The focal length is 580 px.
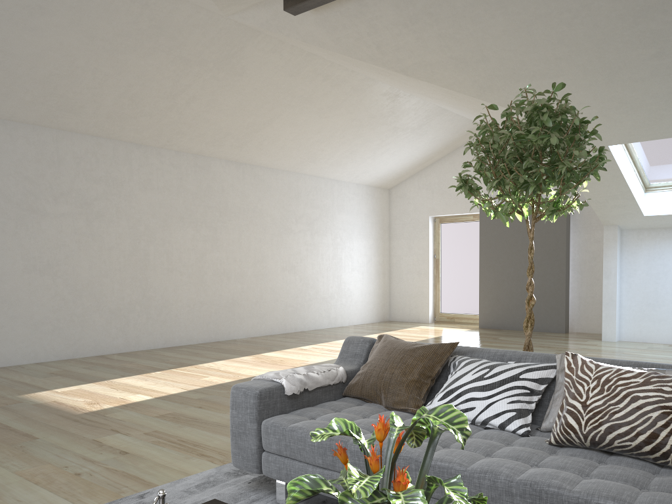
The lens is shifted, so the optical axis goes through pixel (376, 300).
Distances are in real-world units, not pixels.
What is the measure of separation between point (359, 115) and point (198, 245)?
3.10 meters

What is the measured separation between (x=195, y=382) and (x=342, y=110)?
4792 mm

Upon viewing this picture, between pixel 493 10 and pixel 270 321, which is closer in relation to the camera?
pixel 493 10

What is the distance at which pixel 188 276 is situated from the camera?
8.45 metres

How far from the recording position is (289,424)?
252 centimetres

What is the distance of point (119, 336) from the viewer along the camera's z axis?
301 inches

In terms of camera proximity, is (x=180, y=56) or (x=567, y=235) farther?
(x=567, y=235)

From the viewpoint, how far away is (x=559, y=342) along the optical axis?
8595mm

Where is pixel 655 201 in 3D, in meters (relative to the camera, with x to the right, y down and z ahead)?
(3.83, -1.35, 7.99)

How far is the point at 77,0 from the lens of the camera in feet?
17.2

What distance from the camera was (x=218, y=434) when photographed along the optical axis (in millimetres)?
3809

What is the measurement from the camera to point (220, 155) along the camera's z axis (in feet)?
28.7

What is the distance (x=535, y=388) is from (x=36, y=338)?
639 centimetres

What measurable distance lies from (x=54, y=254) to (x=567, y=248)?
7604 millimetres

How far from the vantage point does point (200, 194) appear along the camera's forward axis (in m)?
8.56

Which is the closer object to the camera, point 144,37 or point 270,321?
point 144,37

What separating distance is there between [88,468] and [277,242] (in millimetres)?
6882

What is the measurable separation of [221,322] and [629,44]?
6.51m

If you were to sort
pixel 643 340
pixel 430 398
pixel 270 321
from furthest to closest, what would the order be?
1. pixel 270 321
2. pixel 643 340
3. pixel 430 398

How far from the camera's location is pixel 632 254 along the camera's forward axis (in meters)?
8.57

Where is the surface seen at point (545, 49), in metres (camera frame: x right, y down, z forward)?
(1.58, -2.34, 5.44)

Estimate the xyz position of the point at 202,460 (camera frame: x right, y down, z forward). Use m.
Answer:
(-0.98, 0.91, 3.30)

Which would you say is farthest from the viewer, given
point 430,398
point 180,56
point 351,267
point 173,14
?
point 351,267
